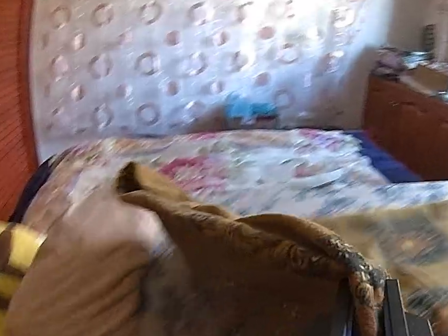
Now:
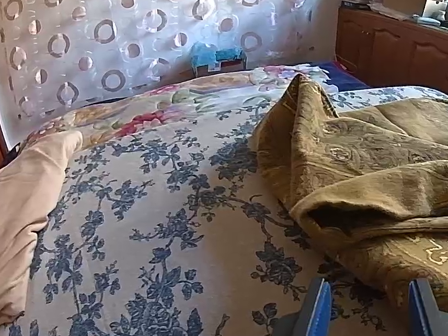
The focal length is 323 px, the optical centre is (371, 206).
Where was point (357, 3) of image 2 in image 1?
[386, 74]
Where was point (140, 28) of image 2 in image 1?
[181, 68]
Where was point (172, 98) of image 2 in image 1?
[212, 147]
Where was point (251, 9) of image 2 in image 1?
[287, 67]
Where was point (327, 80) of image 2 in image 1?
[358, 150]
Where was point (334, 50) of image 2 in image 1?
[362, 118]
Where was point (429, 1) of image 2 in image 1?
out of view
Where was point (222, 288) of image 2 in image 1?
out of view
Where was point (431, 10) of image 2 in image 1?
out of view
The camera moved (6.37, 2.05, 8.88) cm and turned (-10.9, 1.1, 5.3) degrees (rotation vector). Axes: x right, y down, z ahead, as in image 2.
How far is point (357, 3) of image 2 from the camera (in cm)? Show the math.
Same point in image 1: (386, 74)
Lens distortion: too large to triangulate
Depth ~ 185.8 cm
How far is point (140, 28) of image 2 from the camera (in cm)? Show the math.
Same point in image 1: (181, 68)
Lens distortion: too large to triangulate
Depth ~ 127.6 cm
